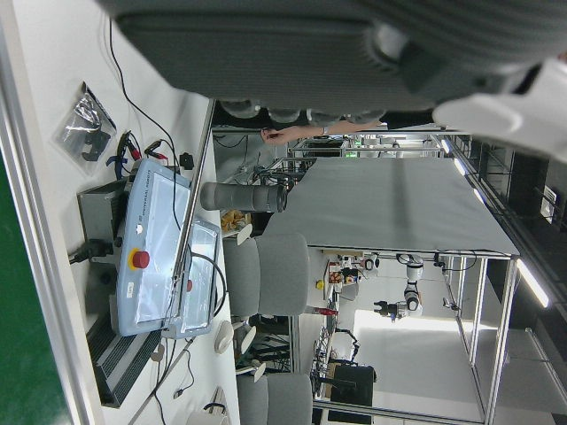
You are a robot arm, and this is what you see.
closest to lens, the surface at (108, 242) or the surface at (444, 15)	The surface at (444, 15)
closer to viewer the surface at (170, 402) vs the surface at (493, 49)	The surface at (493, 49)
camera range to the surface at (389, 102)	98 mm
